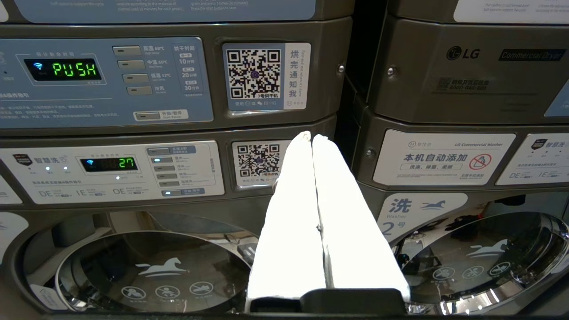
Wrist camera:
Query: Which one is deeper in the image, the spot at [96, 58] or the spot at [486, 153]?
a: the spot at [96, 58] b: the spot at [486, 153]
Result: b
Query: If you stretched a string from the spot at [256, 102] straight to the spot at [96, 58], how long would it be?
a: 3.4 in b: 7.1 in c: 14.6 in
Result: b
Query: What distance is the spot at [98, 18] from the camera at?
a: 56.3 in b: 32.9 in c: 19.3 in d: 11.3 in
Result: d
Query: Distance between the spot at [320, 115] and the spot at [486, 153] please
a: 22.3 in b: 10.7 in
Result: b
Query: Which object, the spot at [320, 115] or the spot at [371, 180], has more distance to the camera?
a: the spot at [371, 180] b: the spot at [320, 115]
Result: a
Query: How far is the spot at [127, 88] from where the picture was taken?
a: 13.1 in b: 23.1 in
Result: a
